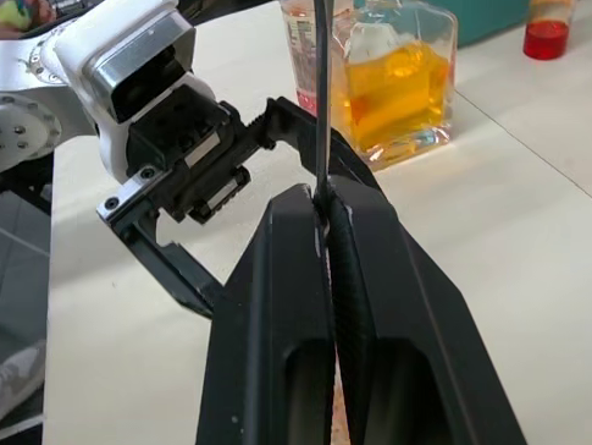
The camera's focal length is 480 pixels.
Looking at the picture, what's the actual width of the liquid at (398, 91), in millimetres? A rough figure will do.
86
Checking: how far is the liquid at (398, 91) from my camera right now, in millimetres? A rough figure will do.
359
